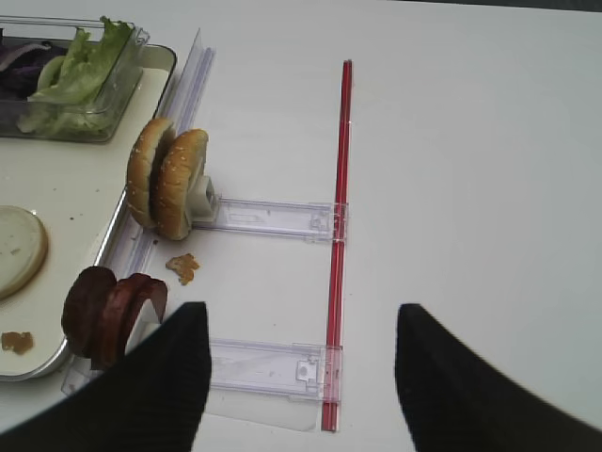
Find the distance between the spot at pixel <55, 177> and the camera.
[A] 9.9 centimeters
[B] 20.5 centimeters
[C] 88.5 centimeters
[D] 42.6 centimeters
[D]
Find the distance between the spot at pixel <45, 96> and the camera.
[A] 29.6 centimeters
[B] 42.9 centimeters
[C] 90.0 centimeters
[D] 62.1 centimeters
[B]
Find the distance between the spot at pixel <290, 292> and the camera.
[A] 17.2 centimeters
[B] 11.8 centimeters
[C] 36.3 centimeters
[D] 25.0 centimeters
[C]
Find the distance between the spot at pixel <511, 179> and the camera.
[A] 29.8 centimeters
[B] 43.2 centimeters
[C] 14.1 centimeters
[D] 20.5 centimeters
[B]
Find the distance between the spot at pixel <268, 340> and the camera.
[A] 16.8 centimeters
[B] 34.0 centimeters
[B]
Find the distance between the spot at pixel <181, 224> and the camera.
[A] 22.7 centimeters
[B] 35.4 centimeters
[B]
